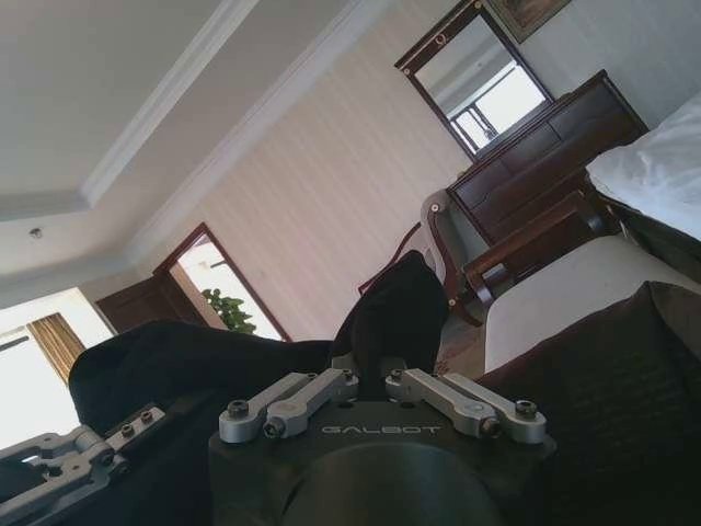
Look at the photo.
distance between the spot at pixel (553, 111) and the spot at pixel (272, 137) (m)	2.26
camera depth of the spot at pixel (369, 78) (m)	3.42
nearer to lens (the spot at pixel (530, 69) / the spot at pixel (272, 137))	spot at pixel (530, 69)
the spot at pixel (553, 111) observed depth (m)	2.65
